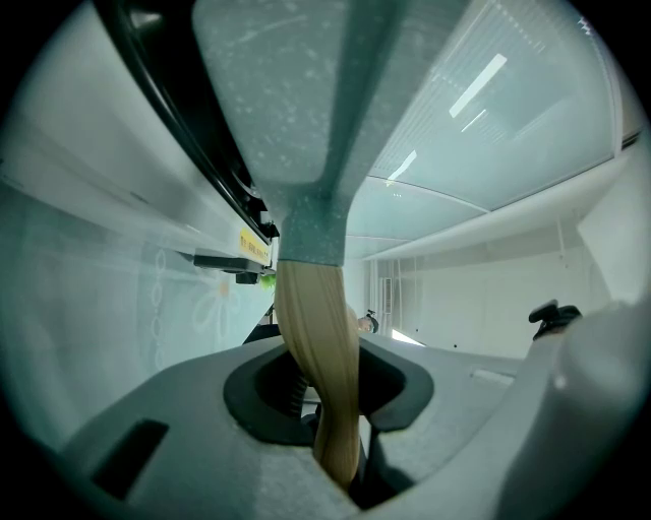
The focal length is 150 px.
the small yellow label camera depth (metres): 0.10
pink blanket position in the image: Not in view
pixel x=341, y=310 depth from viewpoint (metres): 0.07
